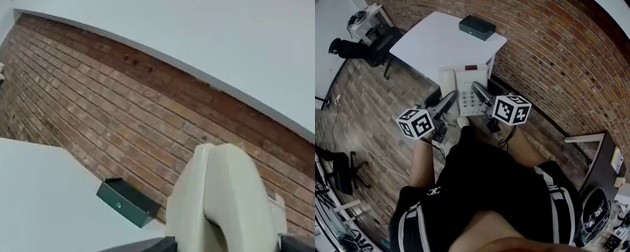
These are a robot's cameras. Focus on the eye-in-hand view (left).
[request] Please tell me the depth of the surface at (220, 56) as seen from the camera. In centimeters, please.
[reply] 69.9
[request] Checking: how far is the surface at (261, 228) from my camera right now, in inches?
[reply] 2.5
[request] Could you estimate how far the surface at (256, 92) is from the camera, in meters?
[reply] 0.603
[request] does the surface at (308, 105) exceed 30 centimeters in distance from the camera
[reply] Yes
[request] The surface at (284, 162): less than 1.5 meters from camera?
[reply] Yes
